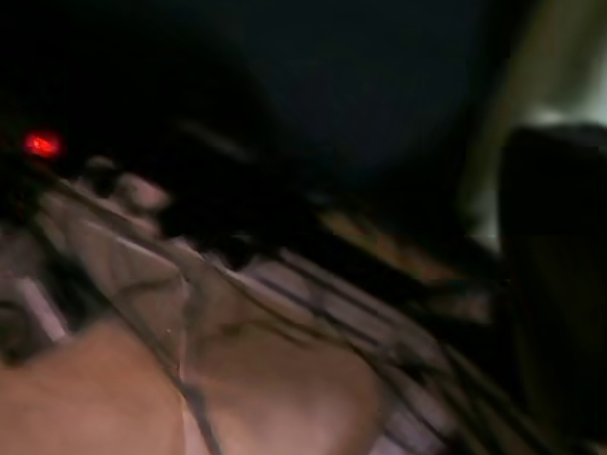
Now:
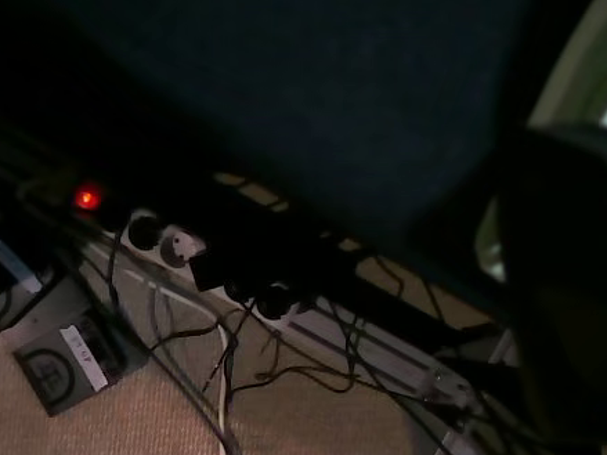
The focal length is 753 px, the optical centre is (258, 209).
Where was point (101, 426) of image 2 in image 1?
[61, 379]
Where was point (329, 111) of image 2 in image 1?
[282, 40]
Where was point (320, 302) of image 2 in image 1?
[283, 254]
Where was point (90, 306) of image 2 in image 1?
[47, 257]
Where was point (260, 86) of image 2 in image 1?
[198, 9]
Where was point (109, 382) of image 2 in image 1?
[68, 334]
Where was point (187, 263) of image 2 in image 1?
[147, 214]
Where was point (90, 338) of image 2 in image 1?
[48, 290]
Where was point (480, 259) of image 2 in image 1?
[460, 217]
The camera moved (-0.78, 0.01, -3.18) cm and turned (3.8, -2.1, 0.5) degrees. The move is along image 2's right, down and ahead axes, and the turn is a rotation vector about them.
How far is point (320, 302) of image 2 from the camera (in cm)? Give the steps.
Same point in image 1: (283, 254)
Lens distortion: small
With the camera's turn undone = (283, 254) rotated by (-3.8, 2.1, -0.5) degrees = (312, 304)
Parallax in x = 312 − 320 = -8 px, too small to triangulate
Estimated depth ≈ 89.0 cm
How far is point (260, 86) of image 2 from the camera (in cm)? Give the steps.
Same point in image 1: (198, 9)
Lens distortion: small
With the camera's turn undone = (198, 9) rotated by (-3.8, 2.1, -0.5) degrees = (225, 62)
Parallax in x = 225 − 260 = -35 px
Pixels from centre = 225 − 258 = -33 px
Depth = (focal length × move right − pixels from centre × move ahead) / parallax = (753 × (-0.78) − (-33) × (-3.18)) / (-35) = (-587.34 − 104.94) / (-35) = -692.28 / (-35) = 19.8 cm
